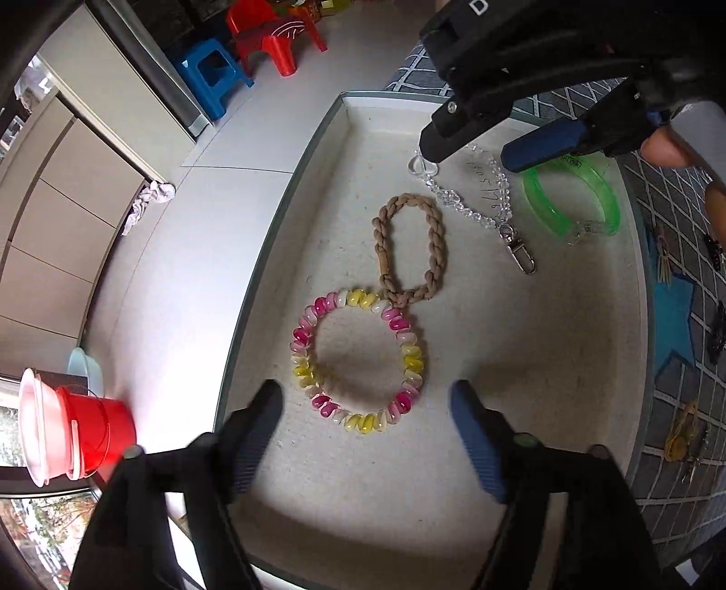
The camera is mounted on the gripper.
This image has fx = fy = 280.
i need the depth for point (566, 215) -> 14.0 cm.
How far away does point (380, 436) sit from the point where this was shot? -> 12.6 cm.
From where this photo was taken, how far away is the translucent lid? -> No translucent lid in view.
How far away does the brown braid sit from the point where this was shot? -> 14.7 cm.
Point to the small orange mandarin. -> Not in the image.
